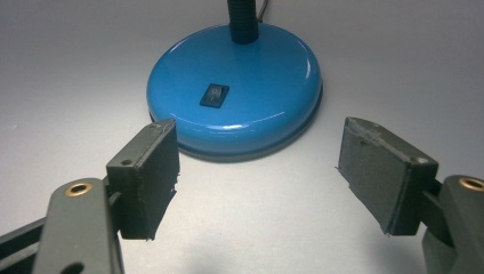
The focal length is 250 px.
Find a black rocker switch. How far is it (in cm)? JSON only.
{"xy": [215, 94], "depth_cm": 17.2}
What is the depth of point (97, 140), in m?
0.189
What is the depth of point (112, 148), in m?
0.183
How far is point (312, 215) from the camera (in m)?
0.141
